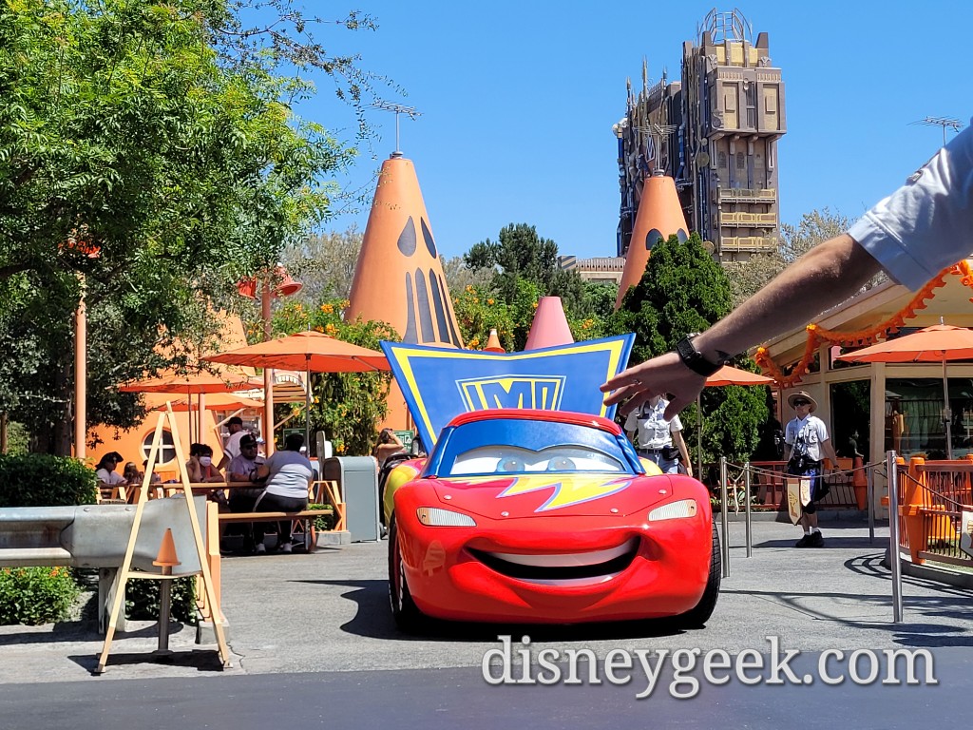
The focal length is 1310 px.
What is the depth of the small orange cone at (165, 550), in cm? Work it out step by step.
Endpoints: (167, 528), (167, 567)
Physical size: about 21.8 cm
Apparent size = 567 - 528 = 39 px
Depth = focal length * physical size / apparent size = 1310 * 21.8 / 39 = 732.3 cm
